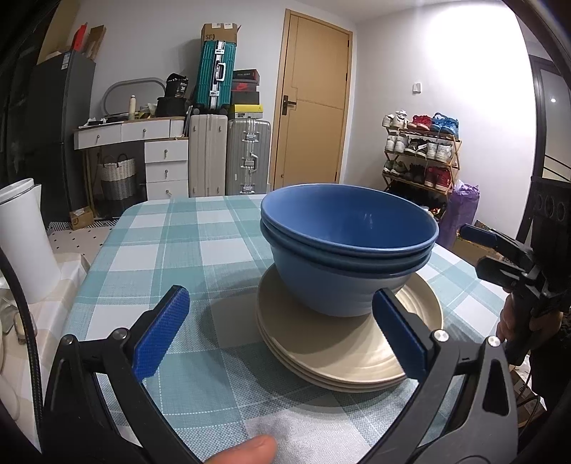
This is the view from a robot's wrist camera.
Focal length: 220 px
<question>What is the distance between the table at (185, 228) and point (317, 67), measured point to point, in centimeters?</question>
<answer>around 293.4 cm</answer>
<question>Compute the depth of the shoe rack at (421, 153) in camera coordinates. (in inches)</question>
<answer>around 64.6 in</answer>
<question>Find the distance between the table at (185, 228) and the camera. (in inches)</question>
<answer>around 18.5 in</answer>
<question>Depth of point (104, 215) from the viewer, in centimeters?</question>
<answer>around 165.4 cm</answer>
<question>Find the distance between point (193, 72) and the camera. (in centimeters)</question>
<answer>around 188.6 cm</answer>
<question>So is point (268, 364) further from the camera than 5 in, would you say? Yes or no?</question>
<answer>yes</answer>
